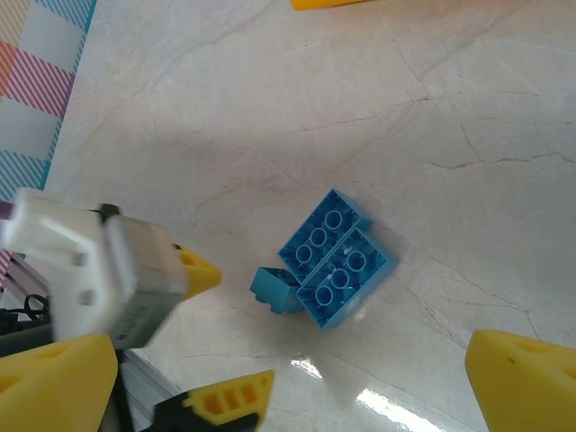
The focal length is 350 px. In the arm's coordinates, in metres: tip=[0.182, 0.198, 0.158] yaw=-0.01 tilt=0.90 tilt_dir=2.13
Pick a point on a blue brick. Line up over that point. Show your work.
Blue brick: pixel (361, 263)
Spot straight below the gripper: (430, 327)
Offset right in the image ~ -0.033 m
Offset up in the image ~ 0.040 m
Image right, in the arm's axes = (cos(yaw), sin(yaw)) = (cos(-0.01), sin(-0.01)) = (1.000, -0.010)
Image up, in the arm's axes = (-sin(yaw), cos(yaw)) = (0.010, 1.000)
Move = offset right * image right + offset up * image up = -0.033 * (1.000, -0.010) + 0.040 * (0.010, 1.000) = (-0.033, 0.040) m
New position = tip + move = (0.182, 0.198) + (-0.033, 0.040) = (0.149, 0.238) m
Length of the move = sqrt((-0.033)**2 + 0.040**2) = 0.052 m
Lined up already (within 0.02 m)? 0.052 >= 0.02, so no
